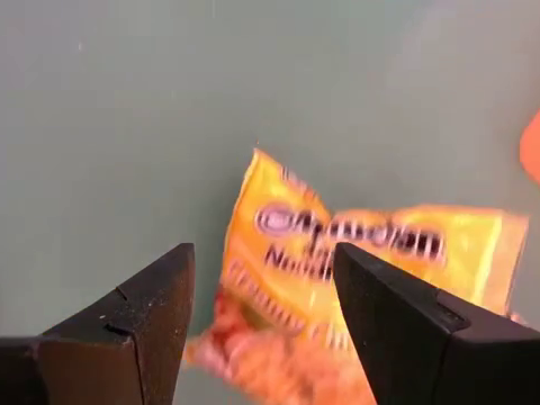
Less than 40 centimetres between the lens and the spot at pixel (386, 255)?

Yes.

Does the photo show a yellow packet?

Yes.

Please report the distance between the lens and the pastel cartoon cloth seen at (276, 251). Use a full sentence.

The camera can't see the pastel cartoon cloth from here.

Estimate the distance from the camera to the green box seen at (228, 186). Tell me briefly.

No green box in view, so I can't say.

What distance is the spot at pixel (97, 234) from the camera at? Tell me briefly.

It's roughly 19.4 centimetres from the lens.

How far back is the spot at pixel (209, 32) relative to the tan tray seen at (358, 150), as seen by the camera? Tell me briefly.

There isn't a tan tray in this view.

